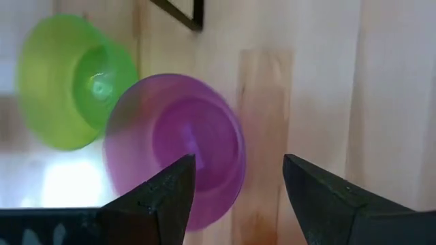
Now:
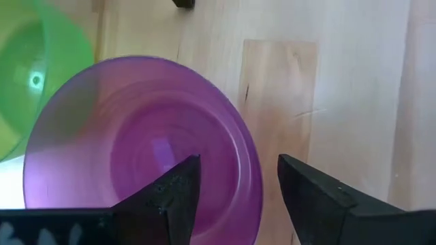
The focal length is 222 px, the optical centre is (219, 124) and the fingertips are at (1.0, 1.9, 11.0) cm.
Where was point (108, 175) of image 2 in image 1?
[152, 151]
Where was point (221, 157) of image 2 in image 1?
[226, 137]
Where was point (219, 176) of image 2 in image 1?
[225, 149]
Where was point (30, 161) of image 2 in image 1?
[107, 142]
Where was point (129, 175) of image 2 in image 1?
[166, 151]
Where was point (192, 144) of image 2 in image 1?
[206, 129]
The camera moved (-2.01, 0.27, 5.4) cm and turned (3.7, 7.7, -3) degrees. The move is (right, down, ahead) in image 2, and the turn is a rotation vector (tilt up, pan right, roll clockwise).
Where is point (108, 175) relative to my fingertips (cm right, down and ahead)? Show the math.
Same point in image 1: (152, 151)
Lens distortion: small
Corrected for the turn = (152, 151) rotated by (-3.7, -7.7, 3) degrees = (115, 163)
Disparity in y = 163 - 175 = -12 px
Pixels from centre = 163 - 124 = 39 px
Depth = (focal length × move down - pixels from centre × move ahead) / disparity = (222 × 0.27 - 39 × 5.4) / (-12) = (59.94 - 210.6) / (-12) = -150.66 / (-12) = 12.6 cm
Right of the camera = (x - centre x) × depth / focal length = (108 - 219) × 12.6 / 222 = -6.3 cm
Down from the camera = (y - centre y) × depth / focal length = (175 - 124) × 12.6 / 222 = 2.9 cm
Offset = (right, down, depth) - fingertips = (-6.3, 2.9, 12.6) - (1.0, 1.9, 11.0) = (-7.3, 1.0, 1.6) cm
If I closed now, would that point be between the fingertips? no
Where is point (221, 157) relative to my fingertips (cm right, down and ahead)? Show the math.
Same point in image 1: (226, 137)
Lens distortion: small
Corrected for the turn = (226, 137) rotated by (-3.7, -7.7, 3) degrees = (195, 151)
Disparity in x = 195 - 221 = -26 px
Pixels from centre = 195 - 219 = -24 px
Depth = (focal length × move right - pixels from centre × move ahead) / disparity = (222 × (-2.01) - (-24) × 5.4) / (-26) = (-446.22 - (-129.6)) / (-26) = -316.62 / (-26) = 12.2 cm
Right of the camera = (x - centre x) × depth / focal length = (221 - 219) × 12.2 / 222 = 0.1 cm
Down from the camera = (y - centre y) × depth / focal length = (157 - 124) × 12.2 / 222 = 1.8 cm
Offset = (right, down, depth) - fingertips = (0.1, 1.8, 12.2) - (1.0, 1.9, 11.0) = (-0.9, -0.1, 1.2) cm
If I closed now, would that point be between the fingertips? maybe
